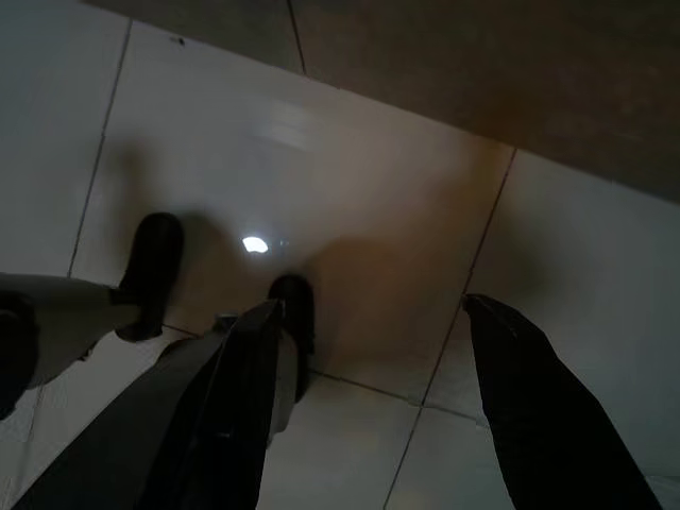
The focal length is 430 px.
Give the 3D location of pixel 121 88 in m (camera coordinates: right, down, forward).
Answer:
(-0.324, -0.235, 0.634)

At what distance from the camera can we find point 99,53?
625 mm

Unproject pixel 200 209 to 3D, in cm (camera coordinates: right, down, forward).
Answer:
(-20.6, -5.5, 63.0)

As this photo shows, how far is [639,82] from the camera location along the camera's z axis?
1.076 ft

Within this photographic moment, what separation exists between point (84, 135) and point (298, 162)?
0.318m

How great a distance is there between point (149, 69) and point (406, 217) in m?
0.436

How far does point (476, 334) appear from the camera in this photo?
0.106 metres

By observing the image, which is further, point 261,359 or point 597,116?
point 597,116

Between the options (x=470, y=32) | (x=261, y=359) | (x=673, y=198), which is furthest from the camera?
(x=673, y=198)

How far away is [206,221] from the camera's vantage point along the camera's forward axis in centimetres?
62.9

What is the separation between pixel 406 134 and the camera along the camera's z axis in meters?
0.618

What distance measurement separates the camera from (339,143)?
24.53 inches

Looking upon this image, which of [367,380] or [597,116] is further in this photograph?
[367,380]

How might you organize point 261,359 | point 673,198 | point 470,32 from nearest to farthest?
point 261,359 < point 470,32 < point 673,198

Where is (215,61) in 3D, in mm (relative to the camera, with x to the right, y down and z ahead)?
(-179, -267, 614)

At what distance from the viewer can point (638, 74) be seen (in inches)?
12.48

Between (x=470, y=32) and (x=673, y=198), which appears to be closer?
(x=470, y=32)

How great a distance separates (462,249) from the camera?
0.624 metres

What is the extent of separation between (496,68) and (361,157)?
0.268m

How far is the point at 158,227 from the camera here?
1.978 feet

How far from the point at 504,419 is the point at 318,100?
58.3 cm

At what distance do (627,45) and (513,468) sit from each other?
12.33 inches

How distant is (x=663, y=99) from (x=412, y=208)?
32.8 centimetres
